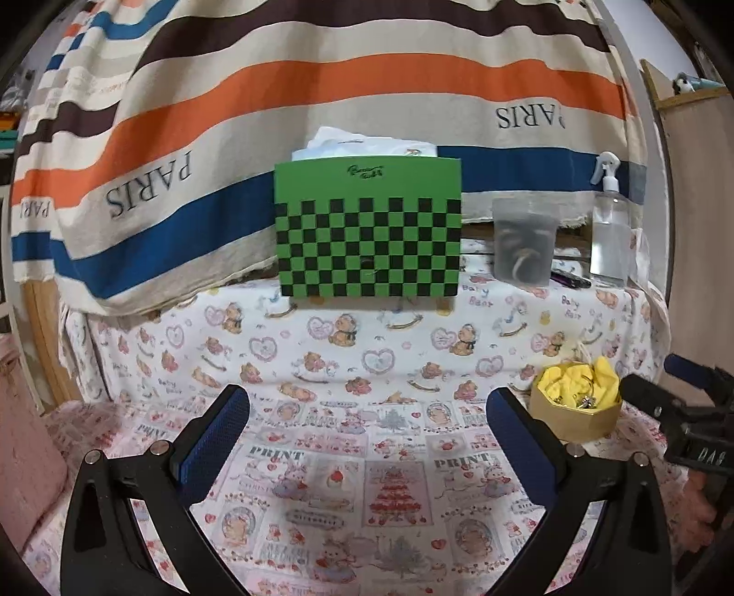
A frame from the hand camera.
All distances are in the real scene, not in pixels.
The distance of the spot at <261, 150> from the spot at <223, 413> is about 11.6in.
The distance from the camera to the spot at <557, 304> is 11.0in.
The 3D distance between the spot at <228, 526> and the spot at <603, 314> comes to 18.6in.
